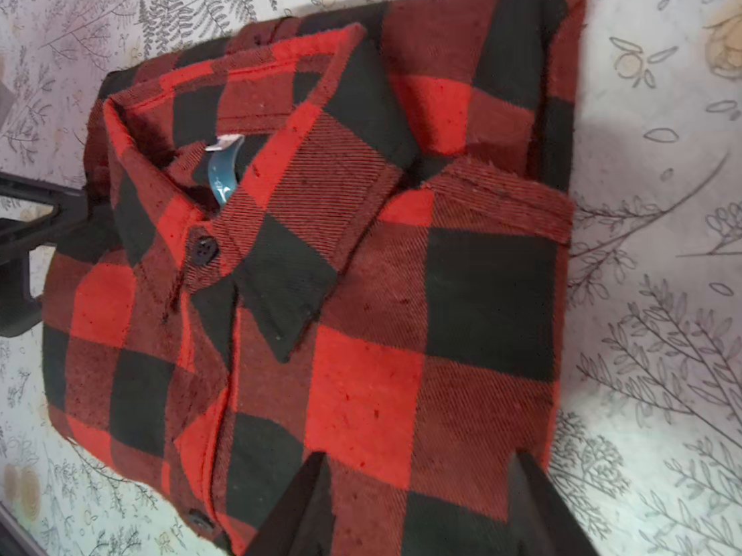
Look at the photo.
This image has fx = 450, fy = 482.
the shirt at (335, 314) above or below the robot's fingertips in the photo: above
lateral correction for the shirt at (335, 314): left: 2.7 centimetres
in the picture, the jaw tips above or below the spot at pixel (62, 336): below
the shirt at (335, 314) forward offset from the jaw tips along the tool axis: 6.6 centimetres
